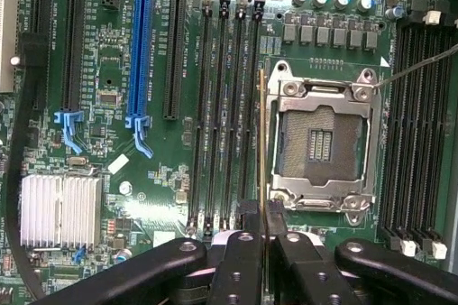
The finned silver heatsink near 61,206 width in cm? About 4.5 centimetres.
In three-dimensional space, how far apart are the motherboard near 165,62 and the finned silver heatsink near 61,206 in cm? About 10.8 centimetres.
